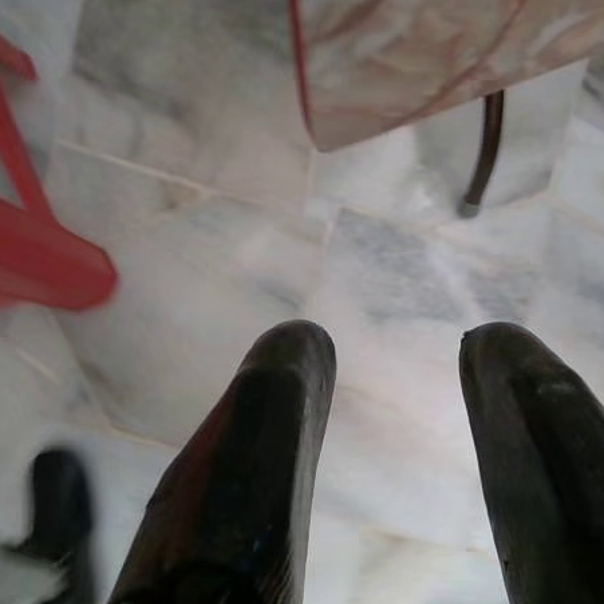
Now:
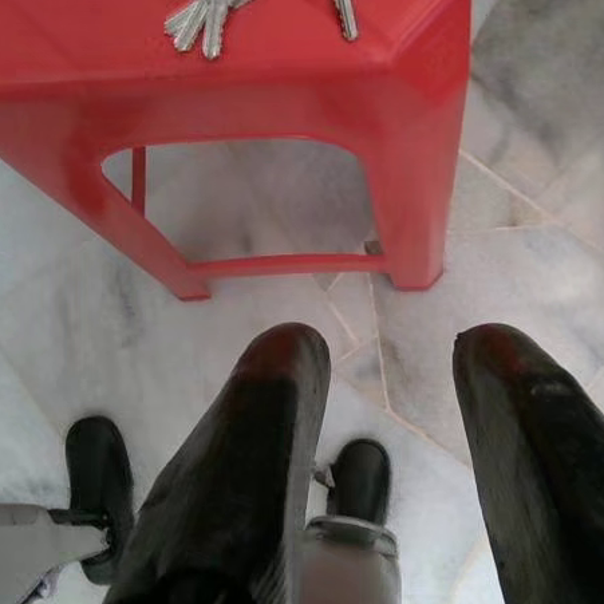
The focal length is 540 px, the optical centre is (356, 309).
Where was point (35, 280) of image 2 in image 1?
out of view
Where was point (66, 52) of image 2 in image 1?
out of view
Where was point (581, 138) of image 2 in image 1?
[212, 104]
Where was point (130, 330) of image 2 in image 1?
out of view
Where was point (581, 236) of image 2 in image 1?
[242, 197]
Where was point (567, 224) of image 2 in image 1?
[224, 190]
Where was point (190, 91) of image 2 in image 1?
out of view
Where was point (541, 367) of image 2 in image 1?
on the gripper
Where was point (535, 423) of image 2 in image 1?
on the gripper
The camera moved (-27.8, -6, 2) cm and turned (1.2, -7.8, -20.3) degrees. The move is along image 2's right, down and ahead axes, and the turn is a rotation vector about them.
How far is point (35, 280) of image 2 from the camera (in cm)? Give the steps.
Same point in image 1: out of view, so can't triangulate
Estimated depth ≈ 69.0 cm
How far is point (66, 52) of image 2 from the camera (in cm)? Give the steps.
Same point in image 1: out of view, so can't triangulate
Estimated depth ≈ 23.7 cm
